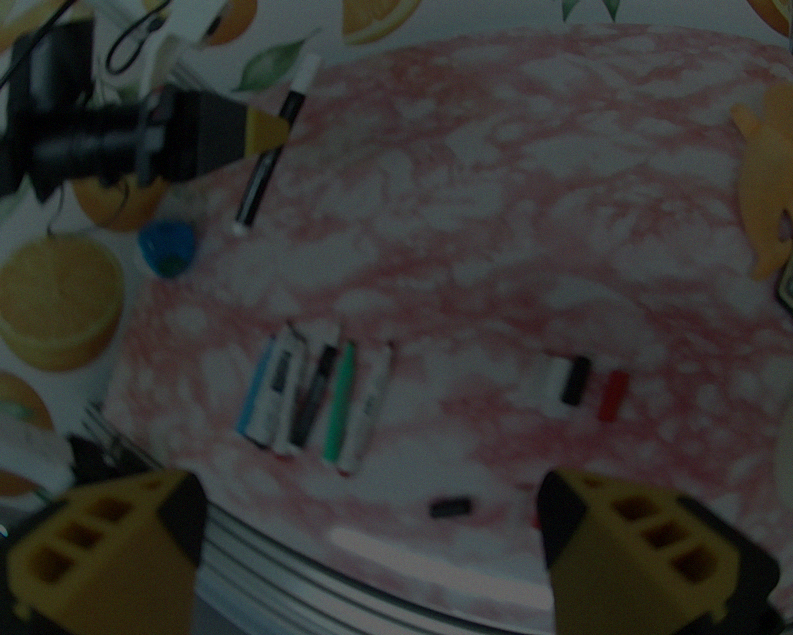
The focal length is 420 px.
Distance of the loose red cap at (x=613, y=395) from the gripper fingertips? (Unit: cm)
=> 24.2 centimeters
